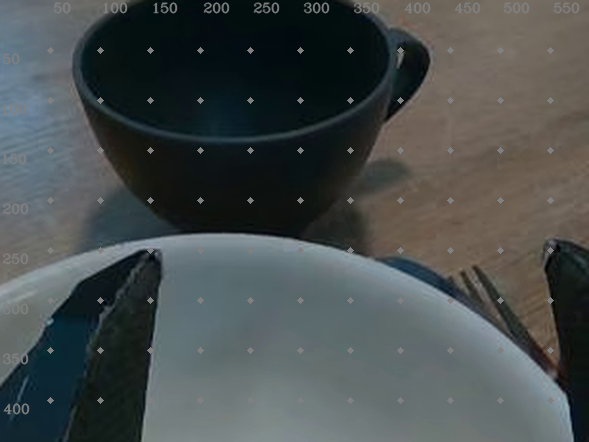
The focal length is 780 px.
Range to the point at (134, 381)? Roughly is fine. I'd estimate 98 mm.
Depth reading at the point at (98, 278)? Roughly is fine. Roughly 98 mm.
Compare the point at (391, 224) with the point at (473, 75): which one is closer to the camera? Should be the point at (391, 224).
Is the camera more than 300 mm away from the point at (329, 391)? no
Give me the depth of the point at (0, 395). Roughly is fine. Its depth is about 78 mm.
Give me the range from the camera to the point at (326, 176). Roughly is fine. It's roughly 225 mm from the lens.
